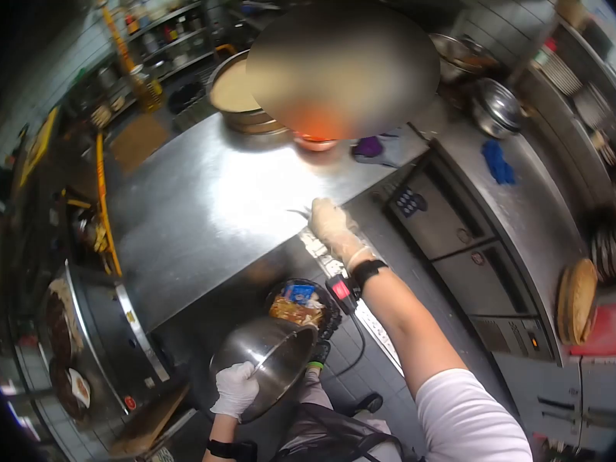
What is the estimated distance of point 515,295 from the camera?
63.3 centimetres

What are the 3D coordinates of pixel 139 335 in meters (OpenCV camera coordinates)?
(-0.838, 0.514, 0.864)

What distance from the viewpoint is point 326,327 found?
966mm

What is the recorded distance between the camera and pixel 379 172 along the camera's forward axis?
60.7 centimetres

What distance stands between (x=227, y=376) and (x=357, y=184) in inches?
21.41

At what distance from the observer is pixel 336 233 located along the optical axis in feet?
1.44

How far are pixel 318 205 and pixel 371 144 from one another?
0.27 meters

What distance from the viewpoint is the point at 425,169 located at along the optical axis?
2.768 ft

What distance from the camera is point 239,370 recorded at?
379 mm

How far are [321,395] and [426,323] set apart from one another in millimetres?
644

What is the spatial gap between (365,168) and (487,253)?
59.4 centimetres

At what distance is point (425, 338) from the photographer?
26.2 cm

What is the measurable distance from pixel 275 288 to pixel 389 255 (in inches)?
26.73

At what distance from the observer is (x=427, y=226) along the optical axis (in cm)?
106.4

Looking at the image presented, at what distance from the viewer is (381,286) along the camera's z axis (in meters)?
0.34

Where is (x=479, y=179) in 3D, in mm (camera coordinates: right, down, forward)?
(573, -172, 627)

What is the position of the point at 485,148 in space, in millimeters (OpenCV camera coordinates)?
(642, -303, 644)

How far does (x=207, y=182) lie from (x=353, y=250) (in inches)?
17.46
